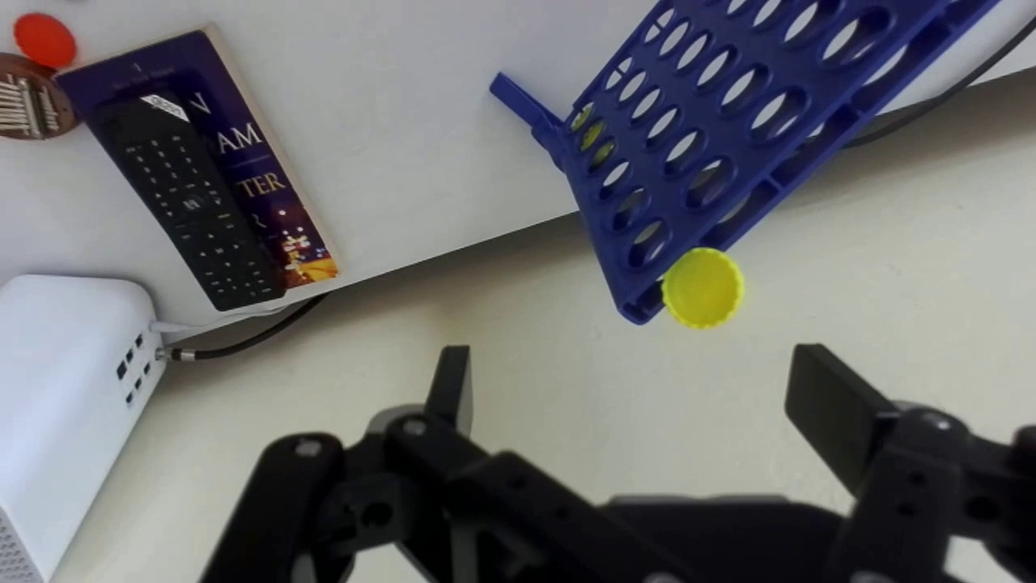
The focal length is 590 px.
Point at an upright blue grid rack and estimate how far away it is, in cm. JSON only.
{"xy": [616, 242], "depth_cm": 27.0}
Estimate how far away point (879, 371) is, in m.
0.365
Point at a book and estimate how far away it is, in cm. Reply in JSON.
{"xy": [242, 142], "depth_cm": 40.3}
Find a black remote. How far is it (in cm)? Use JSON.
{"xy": [191, 202], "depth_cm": 39.7}
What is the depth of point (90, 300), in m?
0.449
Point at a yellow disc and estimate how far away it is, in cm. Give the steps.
Location: (703, 289)
Opposite edges: (675, 319), (732, 261)
Size in the image = sqrt((732 - 675)^2 + (319 - 261)^2) = 81 px
True size: about 3.1 cm
Distance from the camera = focal length * true size / size in the image = 590 * 3.1 / 81 = 22.6 cm
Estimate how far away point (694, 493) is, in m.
0.333
